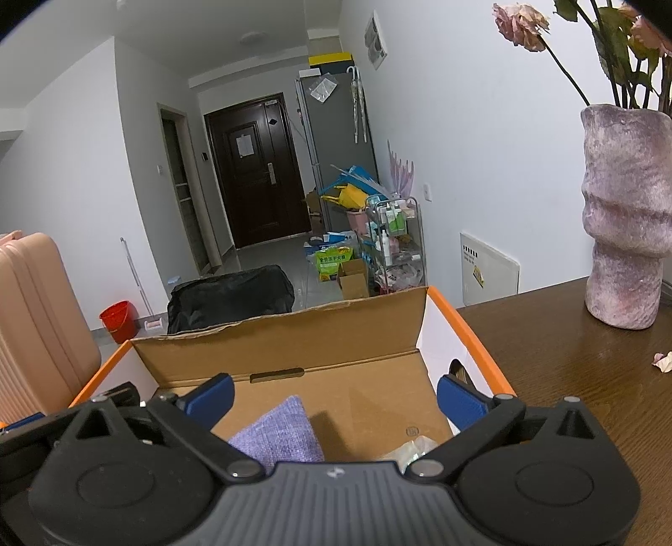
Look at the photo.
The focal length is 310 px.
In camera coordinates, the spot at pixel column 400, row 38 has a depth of 1104 mm.
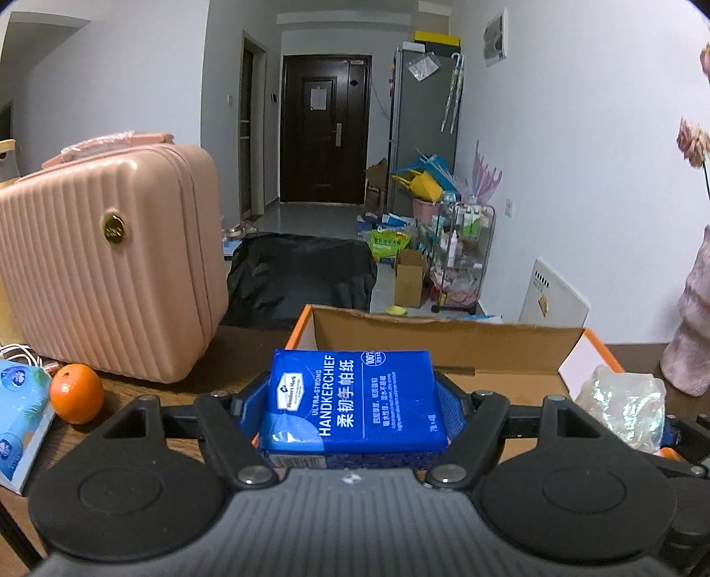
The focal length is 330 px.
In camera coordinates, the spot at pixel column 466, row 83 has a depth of 2108 mm.
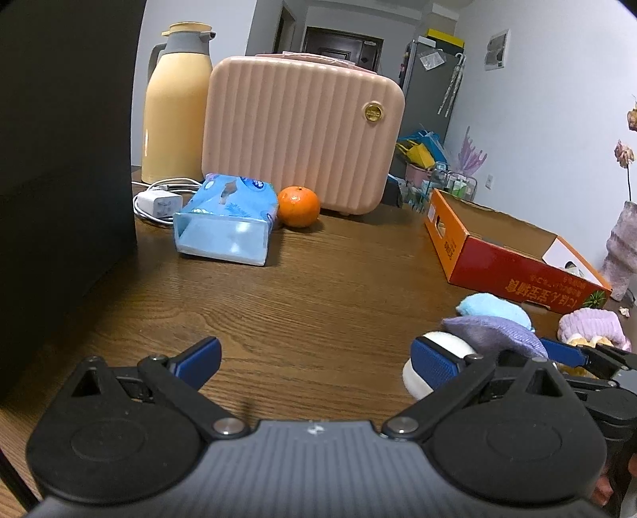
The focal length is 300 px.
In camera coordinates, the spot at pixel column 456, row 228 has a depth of 362 mm.
